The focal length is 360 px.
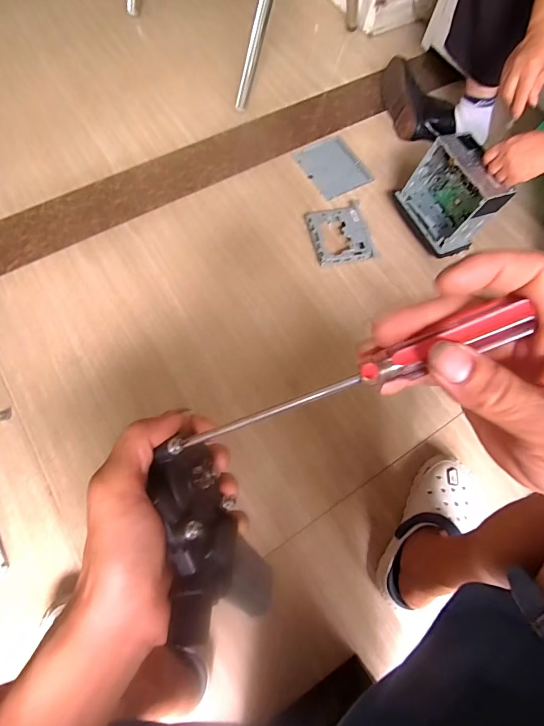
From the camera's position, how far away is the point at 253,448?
27.73 inches

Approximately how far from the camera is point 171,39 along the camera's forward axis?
1069mm

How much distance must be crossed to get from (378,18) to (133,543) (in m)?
1.489

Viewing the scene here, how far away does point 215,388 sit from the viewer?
0.755 m

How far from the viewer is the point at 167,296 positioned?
0.804 meters

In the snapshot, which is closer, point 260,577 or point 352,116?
point 260,577

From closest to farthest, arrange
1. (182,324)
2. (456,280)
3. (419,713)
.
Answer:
(456,280), (419,713), (182,324)

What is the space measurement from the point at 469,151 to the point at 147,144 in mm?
771

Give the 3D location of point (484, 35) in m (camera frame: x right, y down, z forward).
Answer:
(0.454, -0.698, 0.771)

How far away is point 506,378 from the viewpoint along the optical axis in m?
0.162

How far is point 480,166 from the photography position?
0.718 metres

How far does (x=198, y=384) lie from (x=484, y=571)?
0.558m

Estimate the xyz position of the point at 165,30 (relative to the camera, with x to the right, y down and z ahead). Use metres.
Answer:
(-0.319, -0.994, 1.084)

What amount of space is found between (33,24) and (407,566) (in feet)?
5.541

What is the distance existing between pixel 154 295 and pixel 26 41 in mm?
918

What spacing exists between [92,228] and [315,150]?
23.79 inches

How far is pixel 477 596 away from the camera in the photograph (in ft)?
1.245

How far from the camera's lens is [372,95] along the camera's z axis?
3.496ft

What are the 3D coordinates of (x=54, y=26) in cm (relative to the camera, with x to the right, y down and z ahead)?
(-63.8, -98.4, 105.7)

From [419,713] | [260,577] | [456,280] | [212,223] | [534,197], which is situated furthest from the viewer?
[534,197]

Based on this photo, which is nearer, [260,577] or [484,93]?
[260,577]

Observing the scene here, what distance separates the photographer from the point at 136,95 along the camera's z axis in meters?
0.982

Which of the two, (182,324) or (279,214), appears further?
(279,214)
